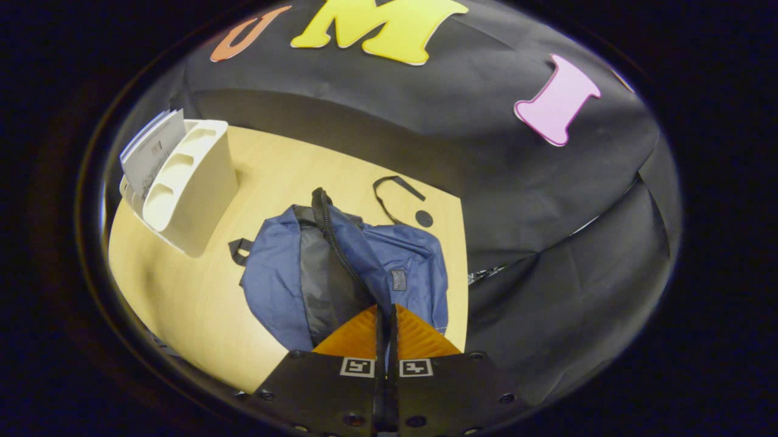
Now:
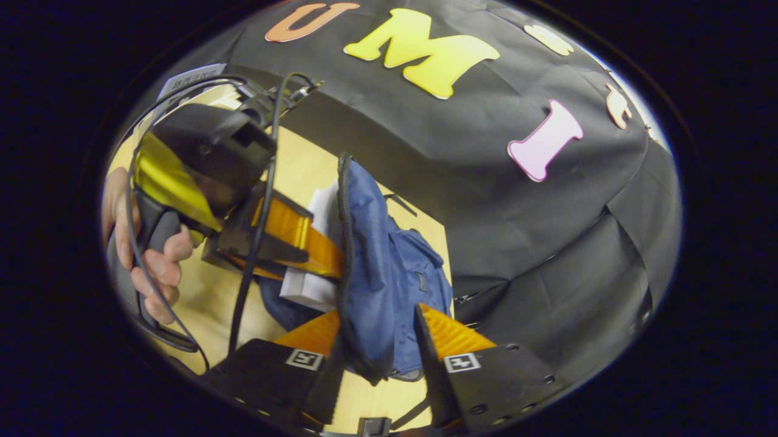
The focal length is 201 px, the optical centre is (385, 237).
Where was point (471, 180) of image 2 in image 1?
[479, 151]
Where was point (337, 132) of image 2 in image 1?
[317, 125]
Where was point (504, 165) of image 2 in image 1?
[514, 129]
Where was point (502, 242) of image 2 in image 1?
[527, 213]
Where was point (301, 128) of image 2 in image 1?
[282, 130]
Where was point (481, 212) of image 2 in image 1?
[498, 183]
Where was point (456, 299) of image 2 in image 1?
[485, 271]
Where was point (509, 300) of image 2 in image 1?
[539, 274]
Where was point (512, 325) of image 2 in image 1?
[541, 301]
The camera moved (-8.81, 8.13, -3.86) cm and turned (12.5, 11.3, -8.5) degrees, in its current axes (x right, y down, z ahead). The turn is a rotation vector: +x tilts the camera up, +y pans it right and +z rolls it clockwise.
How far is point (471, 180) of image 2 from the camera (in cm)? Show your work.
In image 1: (479, 151)
Lens distortion: too large to triangulate
Depth by eye ≈ 54.9 cm
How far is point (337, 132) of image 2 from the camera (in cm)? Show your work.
In image 1: (317, 125)
Lens distortion: too large to triangulate
Depth by eye ≈ 52.1 cm
